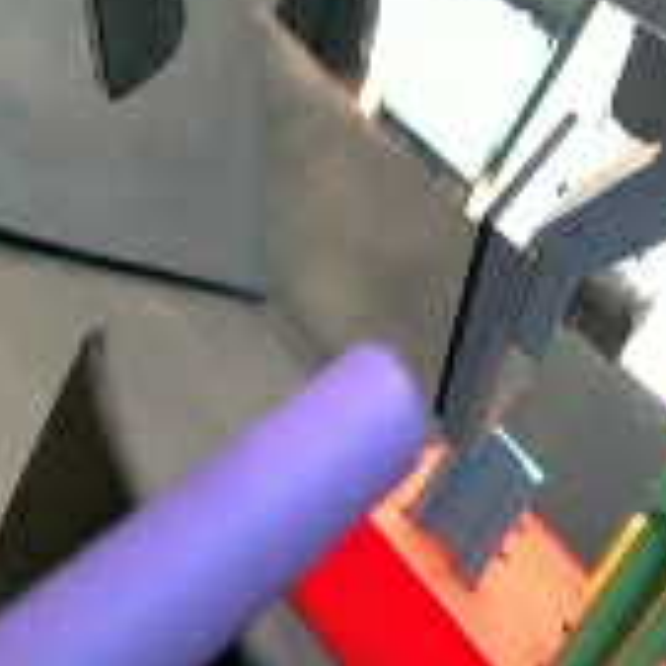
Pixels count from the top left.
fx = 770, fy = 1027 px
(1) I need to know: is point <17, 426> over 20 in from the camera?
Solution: no
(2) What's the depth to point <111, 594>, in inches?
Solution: approximately 6.3 in
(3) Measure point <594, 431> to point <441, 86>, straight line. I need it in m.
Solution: approximately 2.484 m
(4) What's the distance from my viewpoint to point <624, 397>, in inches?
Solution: approximately 23.1 in
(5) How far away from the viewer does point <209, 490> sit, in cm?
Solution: approximately 17.9 cm
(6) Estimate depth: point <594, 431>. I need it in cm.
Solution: approximately 58.9 cm
